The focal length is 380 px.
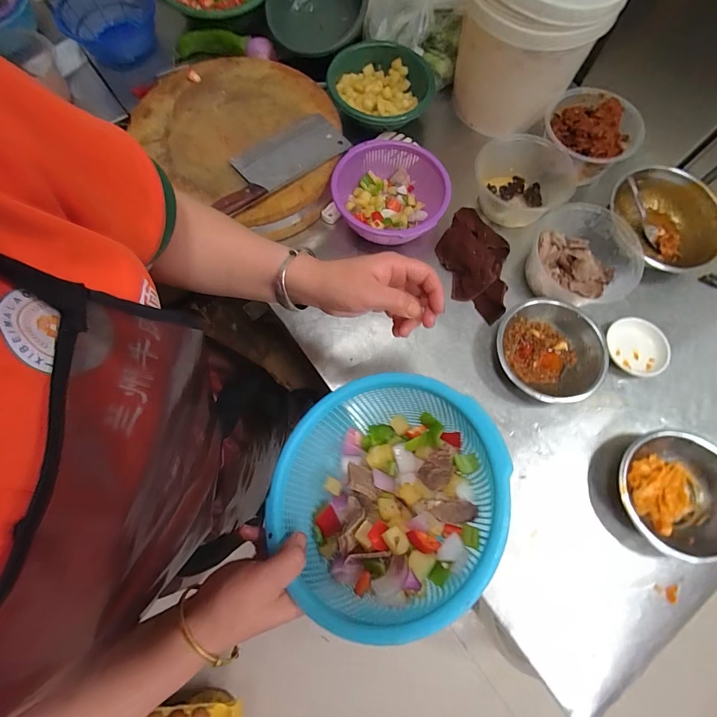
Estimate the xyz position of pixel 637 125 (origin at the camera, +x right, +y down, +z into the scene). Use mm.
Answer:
(503, -421, 686)

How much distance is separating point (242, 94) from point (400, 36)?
338mm

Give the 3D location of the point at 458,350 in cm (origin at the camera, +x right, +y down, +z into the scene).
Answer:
(16.6, -1.4, 63.2)

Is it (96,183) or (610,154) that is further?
(610,154)

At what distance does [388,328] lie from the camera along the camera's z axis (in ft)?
2.061

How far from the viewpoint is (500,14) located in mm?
585

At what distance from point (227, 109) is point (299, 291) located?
533 mm

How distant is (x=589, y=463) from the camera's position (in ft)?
1.872

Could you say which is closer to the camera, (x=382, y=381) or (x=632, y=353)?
(x=382, y=381)

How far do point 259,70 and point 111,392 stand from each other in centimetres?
75.7

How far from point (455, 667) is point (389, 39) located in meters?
1.646

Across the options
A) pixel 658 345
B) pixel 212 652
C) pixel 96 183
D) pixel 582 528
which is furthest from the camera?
pixel 658 345

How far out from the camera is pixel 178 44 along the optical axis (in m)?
0.821

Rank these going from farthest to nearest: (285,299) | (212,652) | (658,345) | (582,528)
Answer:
1. (658,345)
2. (582,528)
3. (285,299)
4. (212,652)

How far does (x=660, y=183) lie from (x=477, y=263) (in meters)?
0.370

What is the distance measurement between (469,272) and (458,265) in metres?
0.023

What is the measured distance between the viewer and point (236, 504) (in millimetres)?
462

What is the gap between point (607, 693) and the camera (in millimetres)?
483

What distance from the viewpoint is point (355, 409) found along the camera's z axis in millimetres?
379

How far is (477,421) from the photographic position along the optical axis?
0.288m

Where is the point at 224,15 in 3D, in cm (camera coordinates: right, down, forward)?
(-27.8, -71.2, 79.0)

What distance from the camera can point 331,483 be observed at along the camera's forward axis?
36.8cm

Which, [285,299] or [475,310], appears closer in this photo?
[285,299]
